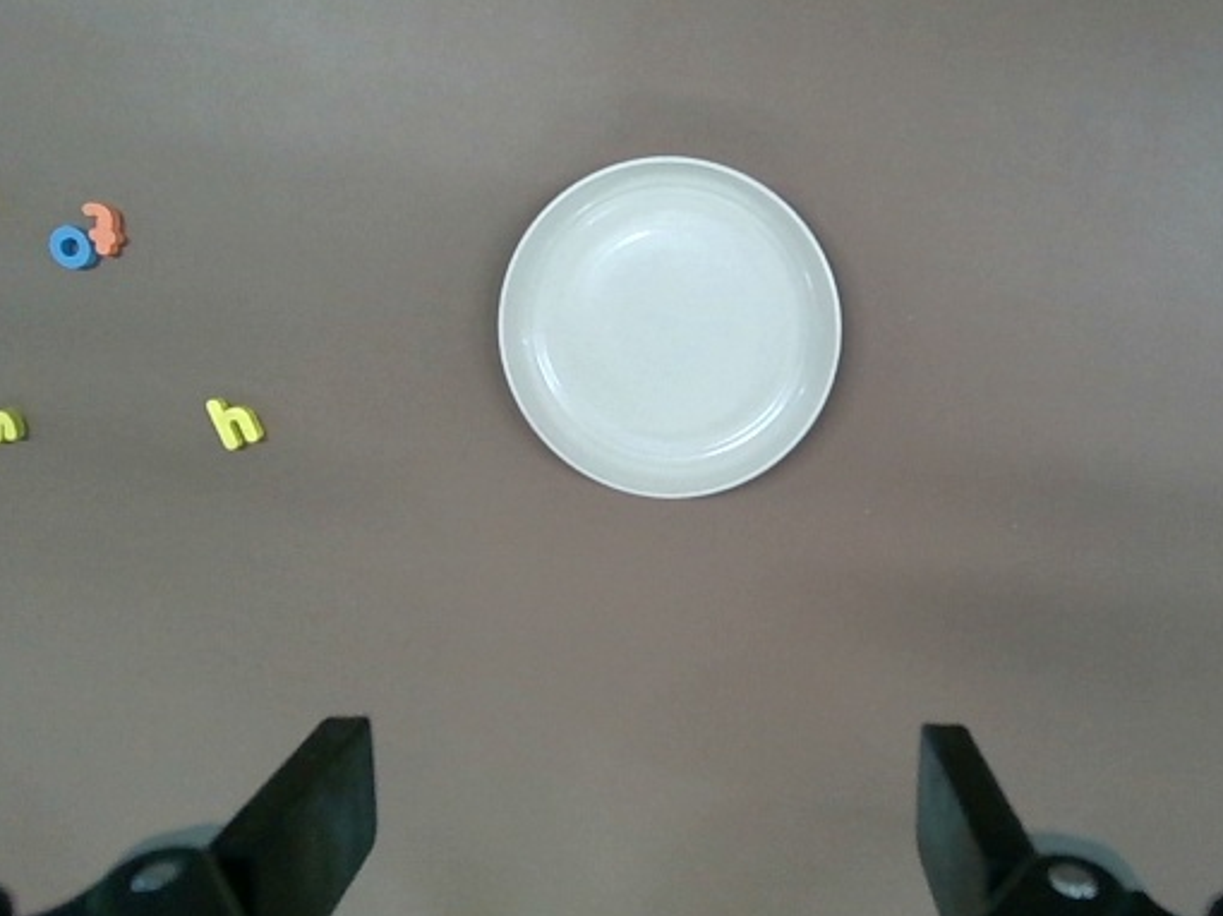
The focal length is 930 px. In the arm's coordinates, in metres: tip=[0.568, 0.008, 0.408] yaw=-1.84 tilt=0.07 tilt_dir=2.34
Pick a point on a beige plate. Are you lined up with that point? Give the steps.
Beige plate: at (667, 329)
Going straight down, the gripper lands at: (714, 387)
Gap right in the image: about -0.027 m
Gap up in the image: about 0.035 m
Image right, in the arm's axes = (cos(yaw), sin(yaw)) = (cos(-1.84), sin(-1.84)) = (-0.266, -0.964)
Image up, in the arm's axes = (-sin(yaw), cos(yaw)) = (0.964, -0.266)
Move = gap right * image right + gap up * image up = -0.027 * (-0.266, -0.964) + 0.035 * (0.964, -0.266) = (0.041, 0.017) m
Goal = tip + move = (0.568, 0.008) + (0.041, 0.017) = (0.609, 0.025) m
Distance to move = sqrt(0.041^2 + 0.017^2) = 0.044 m
Lined up (within 0.02 m)? 0.044 >= 0.02, so no
